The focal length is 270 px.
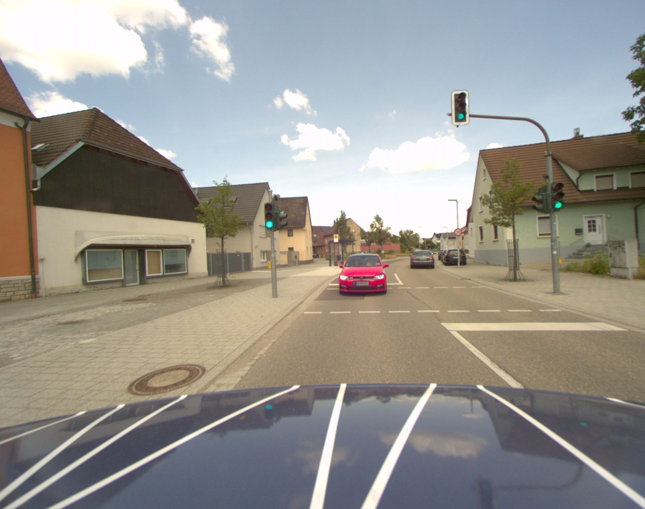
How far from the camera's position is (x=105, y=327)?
6.77 meters

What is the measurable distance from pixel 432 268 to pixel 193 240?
57.8ft

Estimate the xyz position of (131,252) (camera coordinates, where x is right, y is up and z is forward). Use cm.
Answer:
(-1074, 11, 1605)

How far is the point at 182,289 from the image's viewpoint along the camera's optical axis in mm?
13845

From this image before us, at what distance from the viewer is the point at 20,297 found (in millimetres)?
11910

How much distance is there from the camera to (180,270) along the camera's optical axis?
18.6 meters

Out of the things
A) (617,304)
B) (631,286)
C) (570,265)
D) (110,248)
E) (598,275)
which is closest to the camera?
(617,304)

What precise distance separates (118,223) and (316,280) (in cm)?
1110

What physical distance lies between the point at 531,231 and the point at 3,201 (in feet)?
91.2

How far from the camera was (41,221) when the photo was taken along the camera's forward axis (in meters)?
12.6

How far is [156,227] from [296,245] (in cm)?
2244

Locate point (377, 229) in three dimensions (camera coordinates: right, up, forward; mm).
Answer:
(8814, 3941, 41312)

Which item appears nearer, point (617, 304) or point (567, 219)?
point (617, 304)

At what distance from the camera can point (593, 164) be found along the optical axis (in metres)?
16.2

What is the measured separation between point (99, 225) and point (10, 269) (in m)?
3.66

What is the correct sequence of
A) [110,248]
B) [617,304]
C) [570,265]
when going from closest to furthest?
[617,304], [570,265], [110,248]

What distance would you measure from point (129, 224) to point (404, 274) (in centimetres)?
1612

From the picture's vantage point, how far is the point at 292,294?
406 inches

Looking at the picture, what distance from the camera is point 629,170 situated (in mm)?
15635

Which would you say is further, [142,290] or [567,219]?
[567,219]

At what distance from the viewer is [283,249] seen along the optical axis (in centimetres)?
3888

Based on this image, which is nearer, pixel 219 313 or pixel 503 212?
pixel 219 313

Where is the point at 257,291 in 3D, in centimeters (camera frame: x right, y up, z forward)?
(-272, -157, 1166)
